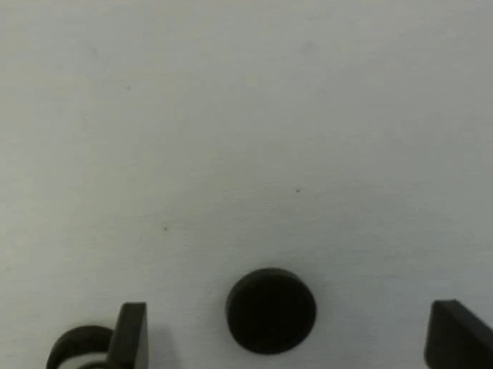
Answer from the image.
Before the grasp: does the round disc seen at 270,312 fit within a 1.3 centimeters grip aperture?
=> No
